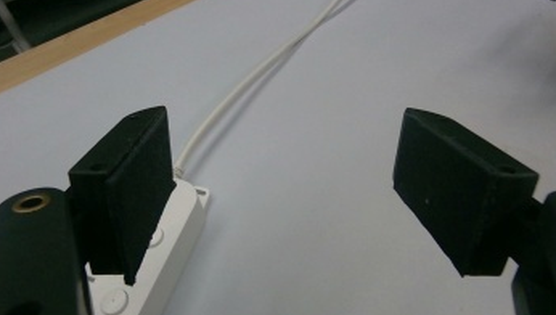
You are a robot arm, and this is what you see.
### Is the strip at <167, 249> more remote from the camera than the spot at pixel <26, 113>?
no

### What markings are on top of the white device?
It has round, button-like circles on its top.

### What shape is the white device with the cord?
A long rectangular bar

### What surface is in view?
It is a plain, pale, smooth surface, with a wood-coloured edge at the top left.

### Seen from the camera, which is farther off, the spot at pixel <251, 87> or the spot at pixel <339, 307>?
the spot at pixel <251, 87>

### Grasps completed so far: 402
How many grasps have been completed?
402 grasps have been completed so far.

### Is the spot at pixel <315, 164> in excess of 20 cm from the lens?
yes

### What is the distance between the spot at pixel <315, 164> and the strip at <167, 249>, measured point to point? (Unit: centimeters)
approx. 13.9 cm

